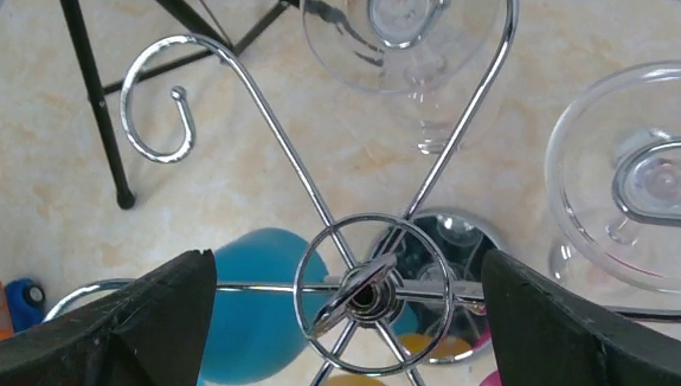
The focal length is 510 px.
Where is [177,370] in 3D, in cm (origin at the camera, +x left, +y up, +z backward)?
(3.7, -4.0, -11.8)

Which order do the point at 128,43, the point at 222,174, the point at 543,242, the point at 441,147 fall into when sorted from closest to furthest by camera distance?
1. the point at 543,242
2. the point at 441,147
3. the point at 222,174
4. the point at 128,43

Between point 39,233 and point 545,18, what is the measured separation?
614mm

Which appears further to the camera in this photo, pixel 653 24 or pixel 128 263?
pixel 128 263

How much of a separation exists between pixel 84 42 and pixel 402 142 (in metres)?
0.295

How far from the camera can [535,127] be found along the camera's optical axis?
19.26 inches

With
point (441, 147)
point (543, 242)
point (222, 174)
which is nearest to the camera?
point (543, 242)

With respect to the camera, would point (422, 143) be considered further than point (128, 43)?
No

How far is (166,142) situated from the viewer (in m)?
0.591

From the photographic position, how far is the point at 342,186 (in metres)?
0.529

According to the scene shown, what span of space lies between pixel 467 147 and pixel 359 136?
0.111 m

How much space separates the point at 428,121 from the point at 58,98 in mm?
458

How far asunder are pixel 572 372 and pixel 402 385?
0.421 metres

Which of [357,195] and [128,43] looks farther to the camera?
[128,43]

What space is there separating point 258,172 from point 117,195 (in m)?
0.158

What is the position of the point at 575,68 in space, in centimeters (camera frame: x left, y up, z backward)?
(-22.9, 12.2, -48.9)

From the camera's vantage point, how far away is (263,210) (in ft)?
1.792

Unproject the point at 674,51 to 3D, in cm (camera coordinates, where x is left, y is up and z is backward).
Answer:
(-31.6, 13.4, -46.8)

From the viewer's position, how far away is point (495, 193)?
1.602ft

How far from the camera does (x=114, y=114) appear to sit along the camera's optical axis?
2.017 ft

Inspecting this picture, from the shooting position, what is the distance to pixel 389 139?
52.4 cm

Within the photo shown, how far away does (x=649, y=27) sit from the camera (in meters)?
0.477

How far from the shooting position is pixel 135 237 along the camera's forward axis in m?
0.580
